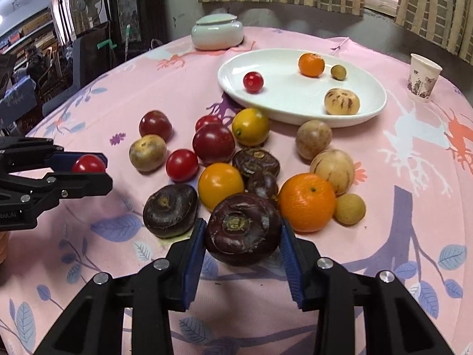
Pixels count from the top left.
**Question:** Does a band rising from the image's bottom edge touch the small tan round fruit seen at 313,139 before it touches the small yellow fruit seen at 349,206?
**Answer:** No.

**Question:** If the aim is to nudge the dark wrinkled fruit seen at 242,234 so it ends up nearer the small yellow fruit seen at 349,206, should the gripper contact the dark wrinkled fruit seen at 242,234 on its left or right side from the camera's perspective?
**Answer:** Left.

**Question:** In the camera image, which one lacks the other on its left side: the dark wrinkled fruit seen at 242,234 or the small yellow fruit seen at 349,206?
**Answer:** The dark wrinkled fruit.

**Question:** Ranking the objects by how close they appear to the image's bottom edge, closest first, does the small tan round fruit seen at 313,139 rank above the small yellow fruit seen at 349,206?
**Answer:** No.

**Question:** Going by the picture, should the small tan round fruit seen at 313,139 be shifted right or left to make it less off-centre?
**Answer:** Left.

